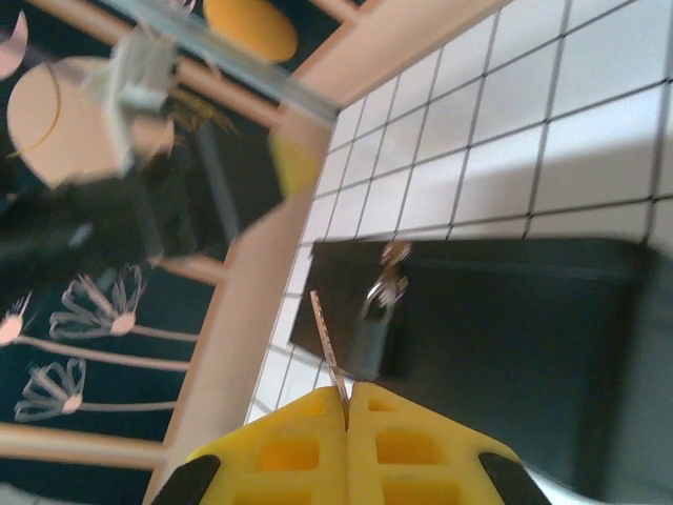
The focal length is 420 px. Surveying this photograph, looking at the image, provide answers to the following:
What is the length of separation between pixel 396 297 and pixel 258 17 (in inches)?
27.53

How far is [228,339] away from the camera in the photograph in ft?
2.698

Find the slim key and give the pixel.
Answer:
(326, 342)

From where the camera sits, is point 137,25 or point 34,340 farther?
point 137,25

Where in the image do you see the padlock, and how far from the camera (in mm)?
(370, 324), 229 mm

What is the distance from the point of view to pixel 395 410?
3.03 inches

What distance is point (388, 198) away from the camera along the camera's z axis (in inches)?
23.72

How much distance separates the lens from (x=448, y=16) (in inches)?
24.16

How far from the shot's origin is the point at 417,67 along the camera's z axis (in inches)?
25.95

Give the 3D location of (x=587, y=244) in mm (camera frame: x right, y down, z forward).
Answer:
(90, -4, 147)

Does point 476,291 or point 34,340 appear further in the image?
point 34,340

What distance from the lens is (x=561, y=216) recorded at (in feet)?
1.175

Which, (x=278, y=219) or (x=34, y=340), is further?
(x=278, y=219)

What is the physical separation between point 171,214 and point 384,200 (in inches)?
17.24

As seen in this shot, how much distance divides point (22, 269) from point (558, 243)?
250 millimetres

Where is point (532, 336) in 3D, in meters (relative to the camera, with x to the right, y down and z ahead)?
(0.074, 0.030, 0.155)

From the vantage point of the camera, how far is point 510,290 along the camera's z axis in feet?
0.552

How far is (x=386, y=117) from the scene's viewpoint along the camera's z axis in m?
0.693
